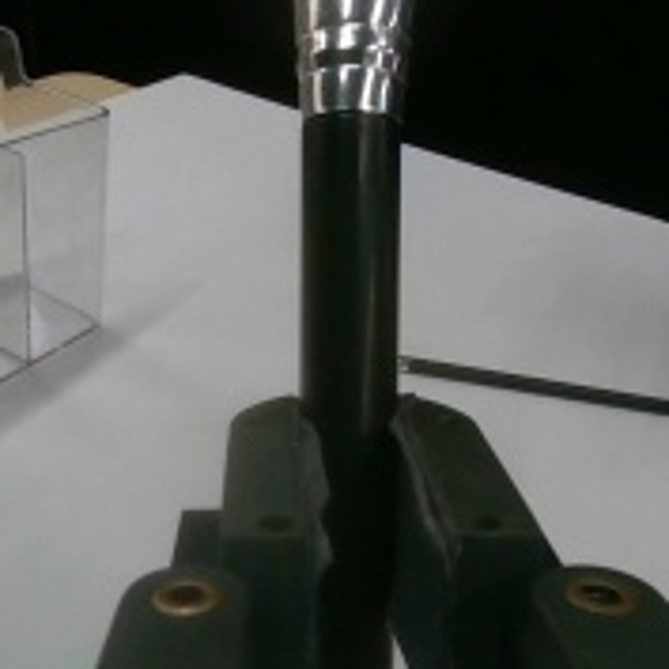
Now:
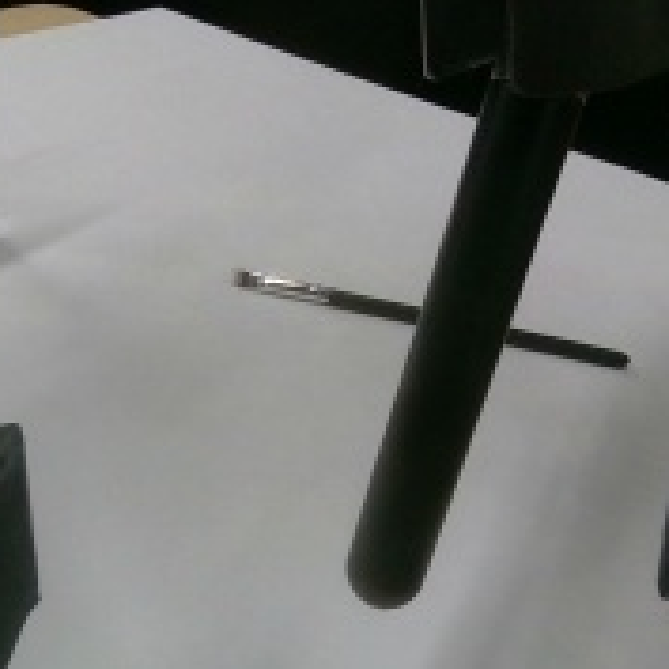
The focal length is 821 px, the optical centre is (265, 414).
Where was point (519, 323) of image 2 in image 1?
[571, 377]
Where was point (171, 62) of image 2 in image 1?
[210, 132]
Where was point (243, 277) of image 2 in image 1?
hidden
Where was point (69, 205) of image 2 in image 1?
[156, 288]
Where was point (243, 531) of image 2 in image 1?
hidden
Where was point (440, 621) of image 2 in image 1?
hidden
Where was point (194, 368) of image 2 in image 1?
hidden
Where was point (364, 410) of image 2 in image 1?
hidden
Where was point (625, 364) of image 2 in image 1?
out of view
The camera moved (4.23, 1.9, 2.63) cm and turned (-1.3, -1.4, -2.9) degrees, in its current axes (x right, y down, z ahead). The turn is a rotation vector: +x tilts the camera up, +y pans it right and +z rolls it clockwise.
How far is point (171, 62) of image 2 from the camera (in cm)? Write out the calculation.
Same point in image 1: (210, 132)
Lens distortion: small
With the camera's turn undone = (210, 132) rotated by (1.3, 1.4, 2.9) degrees = (245, 109)
Shift in x = 245 - 171 = 74 px
Pixels from centre = 245 - 265 = -20 px
Depth = (focal length * move right - pixels from centre * move ahead) / shift = (821 * 4.23 - (-20) * 2.63) / 74 = (3472.83 - (-52.6)) / 74 = 3525.43 / 74 = 47.6 cm
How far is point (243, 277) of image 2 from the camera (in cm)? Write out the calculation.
Same point in image 1: hidden, so can't triangulate
Depth by eye: about 30.2 cm
